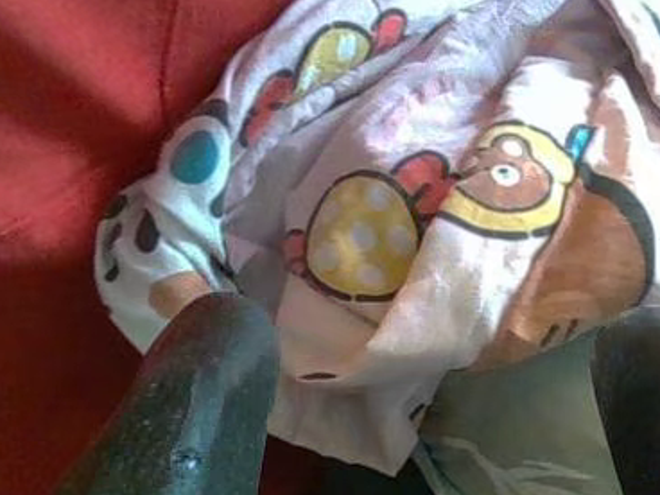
Question: Let me know whether the spot at 189,173 is farther from the camera than 160 millimetres.
Answer: yes

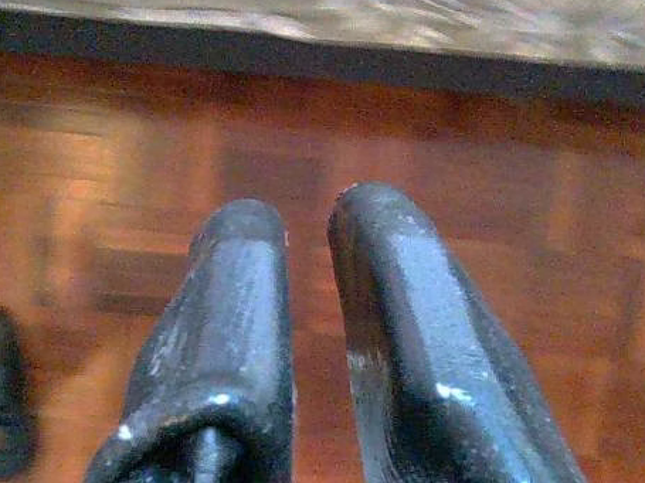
Question: Let me know whether the spot at 482,357 is farther from the camera than 40 millimetres.
Answer: yes

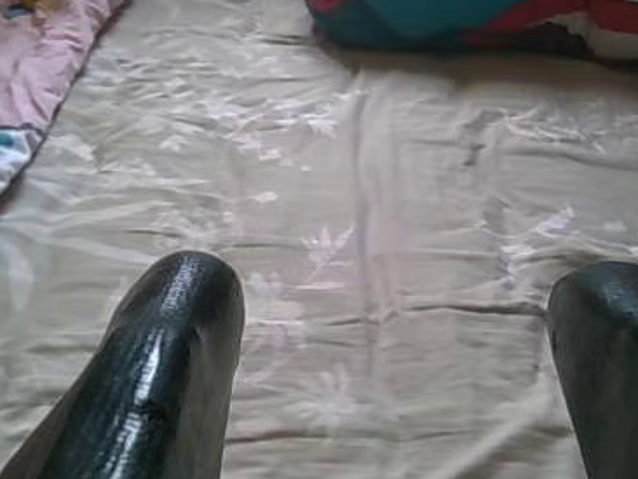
Question: Let me know whether the spot at 492,391 is farther from the camera than 400 millimetres.
Answer: yes

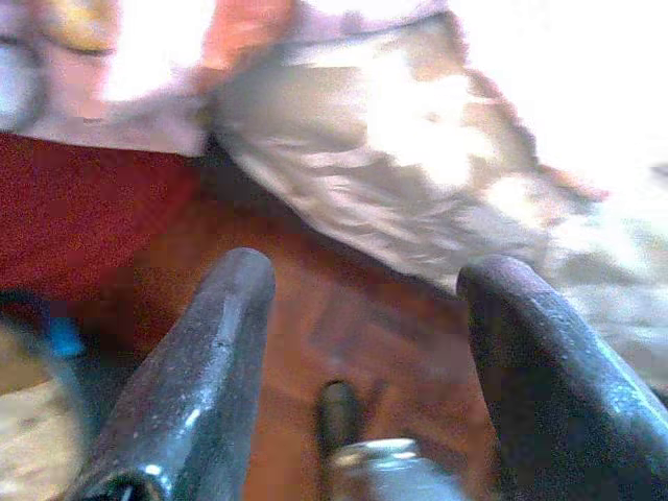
Question: Let me know whether the spot at 370,376 is farther from the camera than 500 millimetres.
Answer: yes

